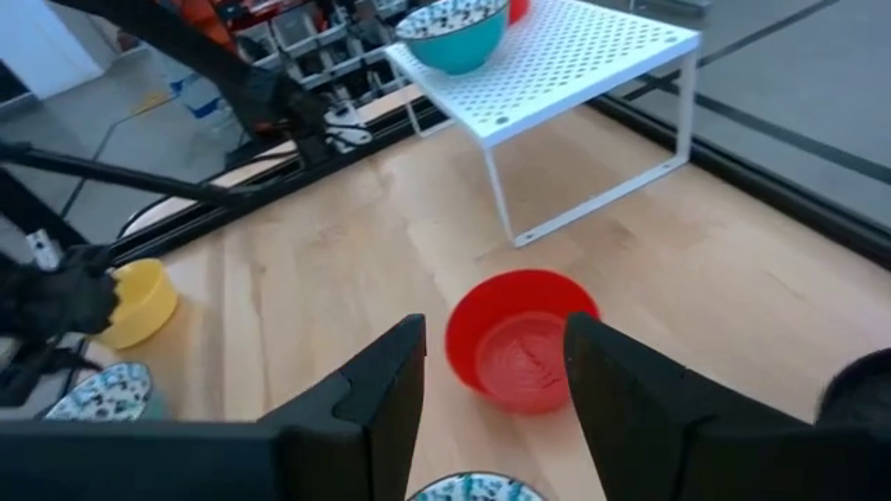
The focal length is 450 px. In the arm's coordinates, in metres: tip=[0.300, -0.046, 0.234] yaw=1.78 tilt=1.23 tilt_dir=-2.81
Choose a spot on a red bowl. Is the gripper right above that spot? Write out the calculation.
Red bowl: pixel (522, 341)
Spot straight below the gripper: below the picture
Error right in the picture: about -0.021 m
Error up in the picture: about 0.168 m
Picture right, in the arm's axes = (cos(yaw), sin(yaw)) = (cos(1.78), sin(1.78)) = (-0.208, 0.978)
Picture up, in the arm's axes = (-sin(yaw), cos(yaw)) = (-0.978, -0.208)
Move = error right * picture right + error up * picture up = -0.021 * (-0.208, 0.978) + 0.168 * (-0.978, -0.208) = (-0.160, -0.055) m
Target = tip + move = (0.300, -0.046) + (-0.160, -0.055) = (0.140, -0.101) m
Length of the move = sqrt((-0.160)^2 + (-0.055)^2) = 0.169 m
Lined up (within 0.02 m)? 0.169 >= 0.02, so no
